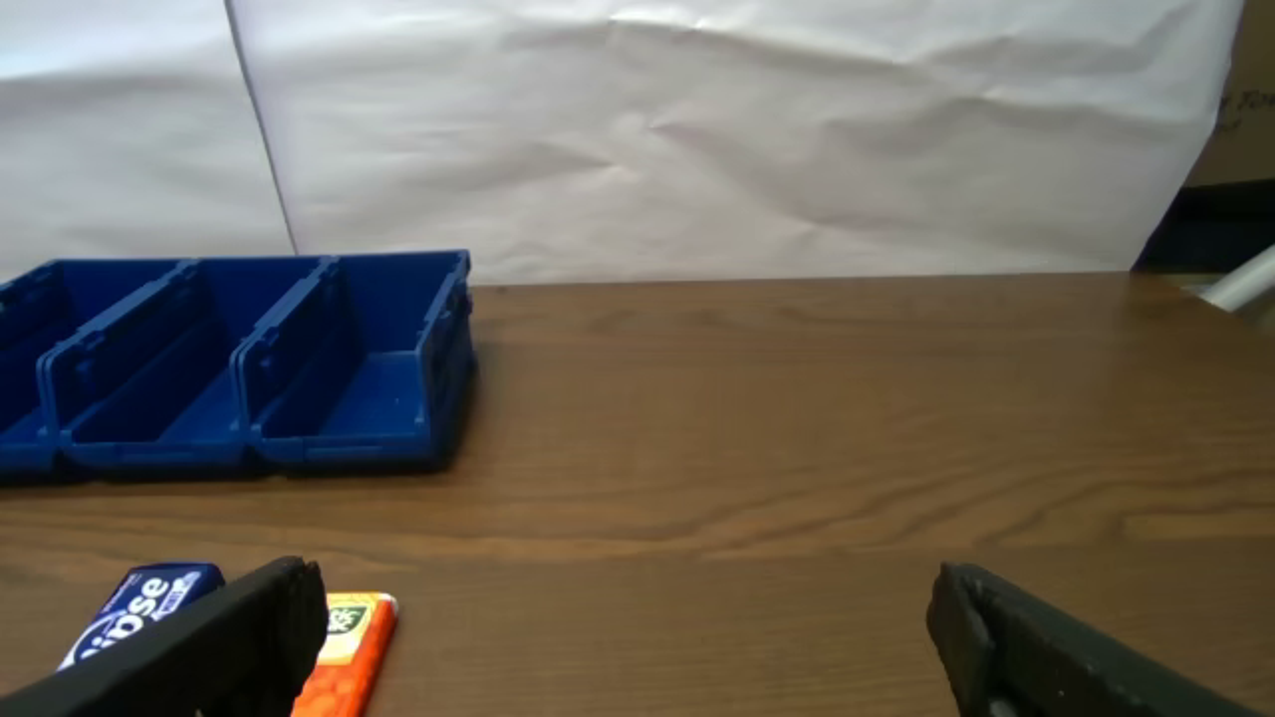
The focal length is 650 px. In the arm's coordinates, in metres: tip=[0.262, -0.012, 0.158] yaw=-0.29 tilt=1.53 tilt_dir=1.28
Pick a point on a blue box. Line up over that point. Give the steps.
Blue box: pixel (140, 606)
Going straight down, the gripper lands: below the picture
Error right in the picture ≈ -0.199 m
Error up in the picture ≈ 0.097 m
Picture right, in the arm's axes = (cos(yaw), sin(yaw)) = (cos(-0.29), sin(-0.29)) = (0.958, -0.286)
Picture up, in the arm's axes = (-sin(yaw), cos(yaw)) = (0.286, 0.958)
Move = error right · picture right + error up · picture up = -0.199 · (0.958, -0.286) + 0.097 · (0.286, 0.958) = (-0.163, 0.150) m
New position = tip + move = (0.262, -0.012) + (-0.163, 0.150) = (0.099, 0.138) m
Distance to move = √((-0.163)² + 0.150²) = 0.222 m
Already lined up (within 0.02 m)? 0.222 ≥ 0.02, so no
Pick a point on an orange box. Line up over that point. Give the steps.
Orange box: pixel (349, 628)
Going straight down, the gripper lands: below the picture
Error right in the picture ≈ -0.123 m
Error up in the picture ≈ 0.104 m
Picture right, in the arm's axes = (cos(yaw), sin(yaw)) = (cos(-0.29), sin(-0.29)) = (0.958, -0.286)
Picture up, in the arm's axes = (-sin(yaw), cos(yaw)) = (0.286, 0.958)
Move = error right · picture right + error up · picture up = -0.123 · (0.958, -0.286) + 0.104 · (0.286, 0.958) = (-0.088, 0.135) m
New position = tip + move = (0.262, -0.012) + (-0.088, 0.135) = (0.174, 0.123) m
Distance to move = √((-0.088)² + 0.135²) = 0.161 m
Already lined up (within 0.02 m)? 0.161 ≥ 0.02, so no
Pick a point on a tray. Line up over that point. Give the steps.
Tray: pixel (242, 359)
Going straight down, the gripper lands: below the picture
Error right in the picture ≈ -0.210 m
Error up in the picture ≈ 0.218 m
Picture right, in the arm's axes = (cos(yaw), sin(yaw)) = (cos(-0.29), sin(-0.29)) = (0.958, -0.286)
Picture up, in the arm's axes = (-sin(yaw), cos(yaw)) = (0.286, 0.958)
Move = error right · picture right + error up · picture up = -0.210 · (0.958, -0.286) + 0.218 · (0.286, 0.958) = (-0.139, 0.269) m
New position = tip + move = (0.262, -0.012) + (-0.139, 0.269) = (0.123, 0.257) m
Distance to move = √((-0.139)² + 0.269²) = 0.303 m
Already lined up (within 0.02 m)? 0.303 ≥ 0.02, so no
